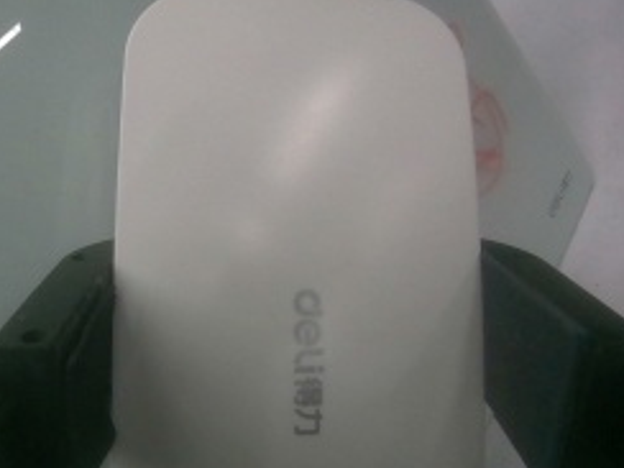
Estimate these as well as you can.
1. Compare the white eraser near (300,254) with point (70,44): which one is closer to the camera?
It looks like the white eraser near (300,254) is nearer.
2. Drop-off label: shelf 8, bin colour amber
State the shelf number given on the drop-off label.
The label gives shelf 8.
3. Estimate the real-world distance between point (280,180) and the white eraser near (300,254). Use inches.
Estimated: 0.5 inches.
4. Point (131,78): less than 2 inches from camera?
nope
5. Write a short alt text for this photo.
A white, rounded deli-branded object is held between two dark gripper fingers above a pale board.
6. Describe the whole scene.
A smooth white object with rounded corners and a grey deli logo fills the middle of the view, with a dark gripper finger on each side. Behind it is a pale grey-green board with some red marks near its right side. A lighter surface shows at the right.
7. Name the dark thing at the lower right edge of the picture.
A gripper finger
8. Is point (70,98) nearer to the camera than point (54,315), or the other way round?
The closer one is point (54,315).
